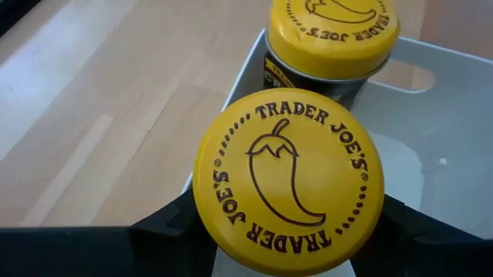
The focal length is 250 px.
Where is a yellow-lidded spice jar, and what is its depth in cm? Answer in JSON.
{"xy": [289, 181], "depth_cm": 6.0}
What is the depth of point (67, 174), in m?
0.19
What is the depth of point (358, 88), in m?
0.10
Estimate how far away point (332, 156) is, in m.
0.06
